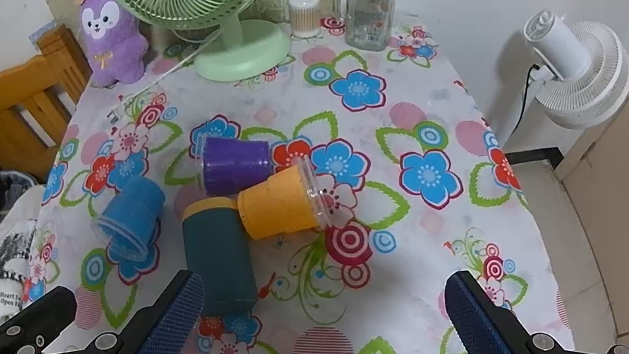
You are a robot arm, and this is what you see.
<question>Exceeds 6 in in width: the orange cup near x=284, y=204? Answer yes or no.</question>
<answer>No</answer>
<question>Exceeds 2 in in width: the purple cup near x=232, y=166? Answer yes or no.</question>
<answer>Yes</answer>
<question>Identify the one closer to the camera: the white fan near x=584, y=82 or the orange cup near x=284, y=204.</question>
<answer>I'd say the orange cup.</answer>
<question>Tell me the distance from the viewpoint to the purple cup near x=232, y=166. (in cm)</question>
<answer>I'd estimate 33.1 cm.</answer>
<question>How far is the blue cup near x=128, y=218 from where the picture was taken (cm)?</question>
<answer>The camera is 29.5 cm from the blue cup near x=128, y=218.</answer>
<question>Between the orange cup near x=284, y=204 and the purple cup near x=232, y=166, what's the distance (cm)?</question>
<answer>About 7.7 cm apart.</answer>
